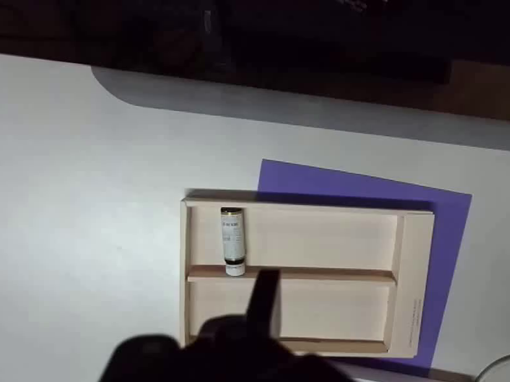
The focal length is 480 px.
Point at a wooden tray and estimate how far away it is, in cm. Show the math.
Position in the image: (349, 251)
Endpoints: (183, 271), (424, 285)
Apparent size = √((424 - 183)² + (285 - 271)²) = 241 px
True size ≈ 28.9 cm
Depth = focal length · true size / apparent size = 480 · 28.9 / 241 = 57.6 cm
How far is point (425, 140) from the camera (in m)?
0.56
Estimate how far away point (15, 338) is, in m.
0.56
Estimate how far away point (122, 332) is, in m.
0.57
